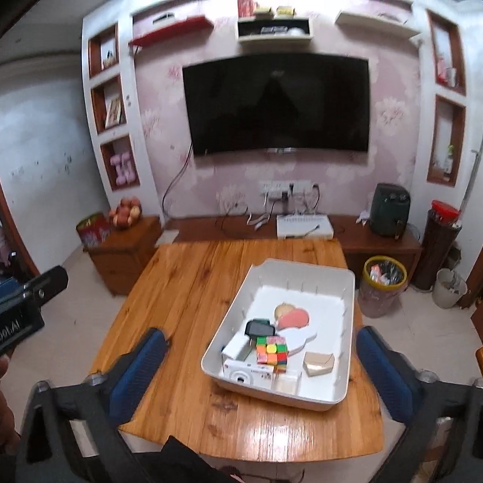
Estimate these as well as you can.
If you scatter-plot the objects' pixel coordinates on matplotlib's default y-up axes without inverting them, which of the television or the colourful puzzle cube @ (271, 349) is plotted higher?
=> The colourful puzzle cube.
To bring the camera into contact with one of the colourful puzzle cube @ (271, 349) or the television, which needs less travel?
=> The colourful puzzle cube.
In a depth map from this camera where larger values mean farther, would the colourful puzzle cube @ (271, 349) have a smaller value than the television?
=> Yes.
